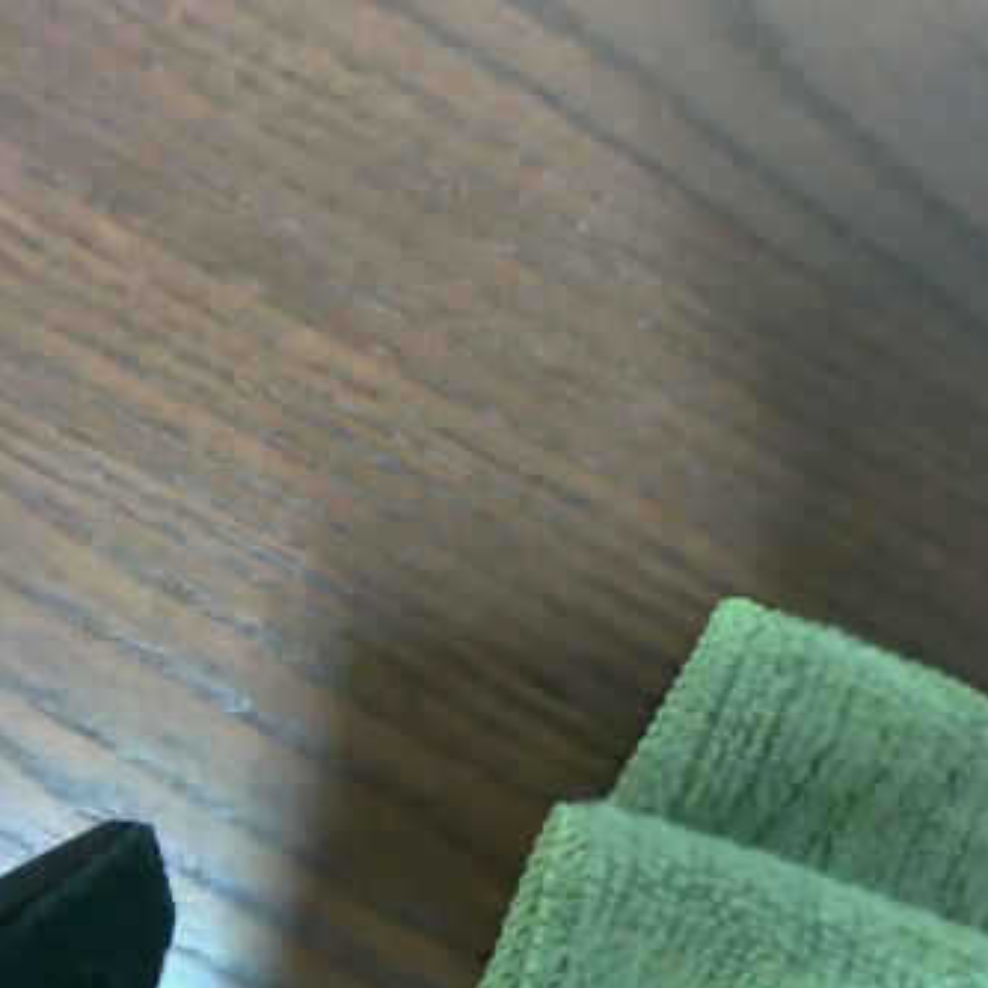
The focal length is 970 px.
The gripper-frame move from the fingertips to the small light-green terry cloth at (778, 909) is three centimetres to the right, four centimetres down and three centimetres forward.
